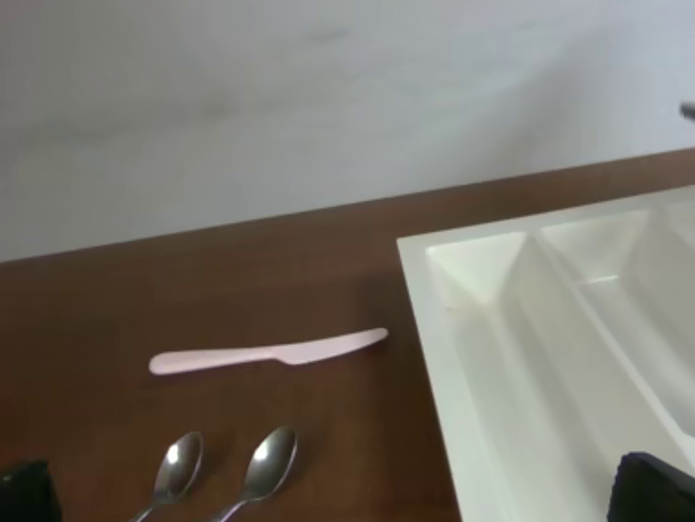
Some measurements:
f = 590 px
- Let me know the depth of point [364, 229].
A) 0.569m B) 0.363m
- A)
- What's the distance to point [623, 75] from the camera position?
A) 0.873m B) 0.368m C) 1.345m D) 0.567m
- D)
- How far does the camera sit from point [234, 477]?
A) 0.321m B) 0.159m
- A)
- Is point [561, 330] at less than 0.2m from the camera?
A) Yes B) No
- B)
